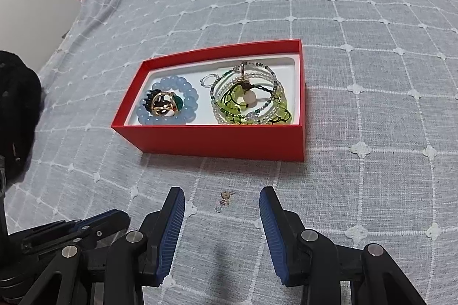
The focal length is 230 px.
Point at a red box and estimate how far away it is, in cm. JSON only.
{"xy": [215, 141], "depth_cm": 18.5}
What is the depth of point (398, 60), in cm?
19.9
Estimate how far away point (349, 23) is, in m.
0.26
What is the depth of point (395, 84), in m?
0.19
